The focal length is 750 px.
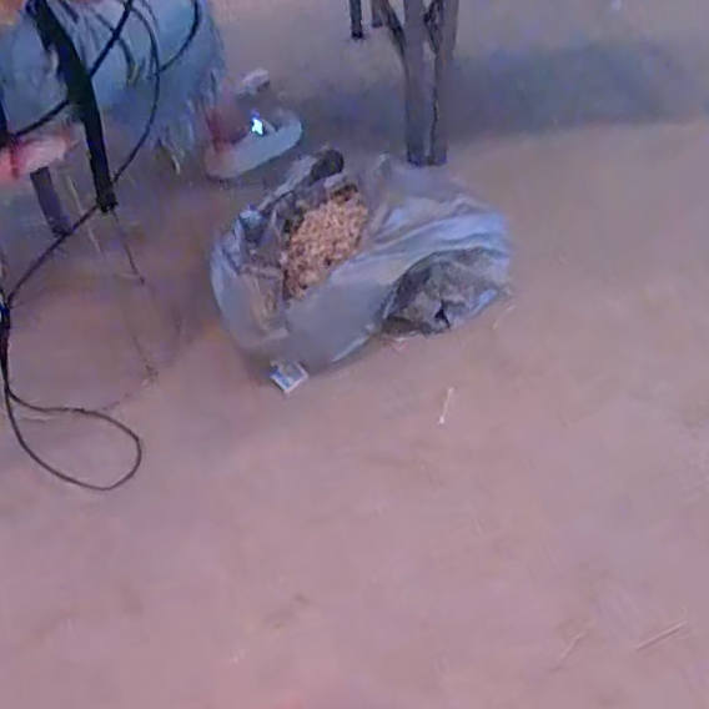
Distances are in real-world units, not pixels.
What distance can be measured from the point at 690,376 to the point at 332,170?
2.349 ft

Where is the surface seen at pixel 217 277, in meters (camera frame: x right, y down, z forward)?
(-0.236, -0.132, 1.301)

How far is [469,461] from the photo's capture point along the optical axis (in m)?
1.07

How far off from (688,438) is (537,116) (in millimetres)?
819

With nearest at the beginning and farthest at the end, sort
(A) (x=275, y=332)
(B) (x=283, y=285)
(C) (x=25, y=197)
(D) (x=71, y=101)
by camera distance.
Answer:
(D) (x=71, y=101) < (C) (x=25, y=197) < (A) (x=275, y=332) < (B) (x=283, y=285)

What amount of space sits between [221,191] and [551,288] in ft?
2.43

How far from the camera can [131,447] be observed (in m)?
1.15

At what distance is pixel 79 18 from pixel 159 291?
0.56m

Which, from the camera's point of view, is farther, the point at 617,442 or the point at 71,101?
the point at 617,442

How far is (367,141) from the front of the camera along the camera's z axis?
4.659ft

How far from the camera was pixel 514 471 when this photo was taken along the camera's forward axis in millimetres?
1054

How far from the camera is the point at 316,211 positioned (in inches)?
54.46

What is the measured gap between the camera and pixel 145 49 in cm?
99.0

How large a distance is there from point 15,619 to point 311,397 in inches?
20.09

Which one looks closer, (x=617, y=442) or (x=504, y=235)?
(x=617, y=442)

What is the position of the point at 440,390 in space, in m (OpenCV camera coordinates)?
(0.132, 0.055, 1.162)

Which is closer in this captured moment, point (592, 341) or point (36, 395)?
point (36, 395)

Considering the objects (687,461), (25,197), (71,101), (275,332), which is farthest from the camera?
(275,332)

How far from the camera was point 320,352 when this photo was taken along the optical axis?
1.20 meters

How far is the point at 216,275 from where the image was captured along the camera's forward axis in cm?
130.2

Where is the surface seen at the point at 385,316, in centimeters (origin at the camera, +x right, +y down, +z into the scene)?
(4.9, -6.1, 120.0)

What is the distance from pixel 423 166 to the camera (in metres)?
1.45

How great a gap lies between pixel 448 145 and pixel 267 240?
441 millimetres
